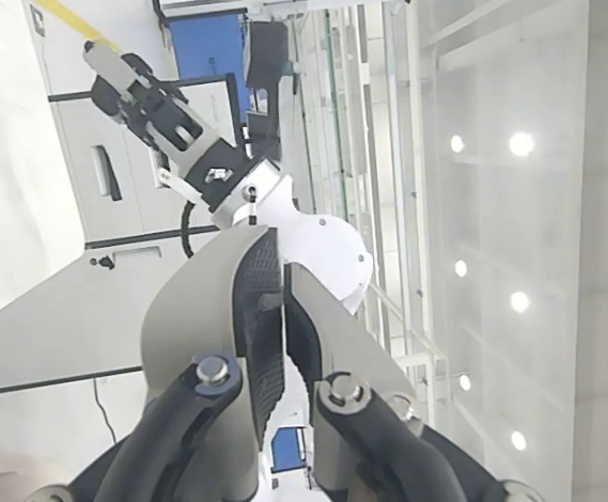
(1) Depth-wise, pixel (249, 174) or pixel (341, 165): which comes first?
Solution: Pixel (249, 174) is closest.
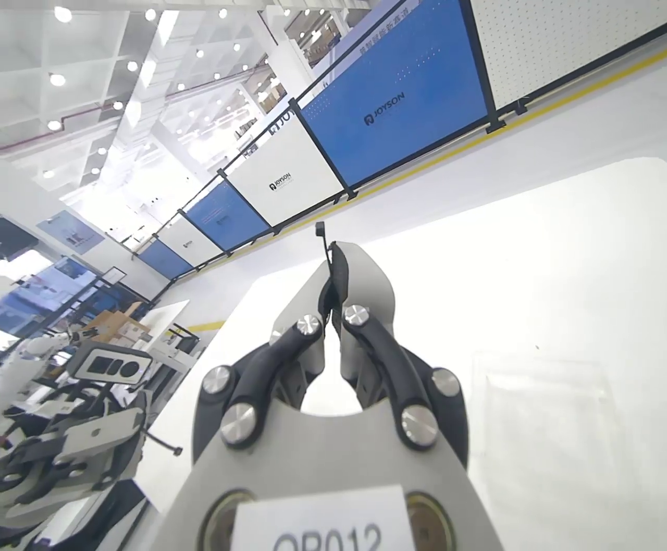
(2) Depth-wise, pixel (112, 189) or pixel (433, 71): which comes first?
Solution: Pixel (433, 71) is closest.
